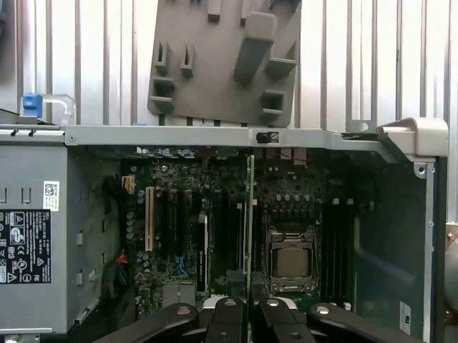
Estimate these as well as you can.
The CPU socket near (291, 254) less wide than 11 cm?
Yes
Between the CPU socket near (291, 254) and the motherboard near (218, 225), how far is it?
11 cm
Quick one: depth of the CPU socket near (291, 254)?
40 cm
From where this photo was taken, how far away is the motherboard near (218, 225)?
40 cm
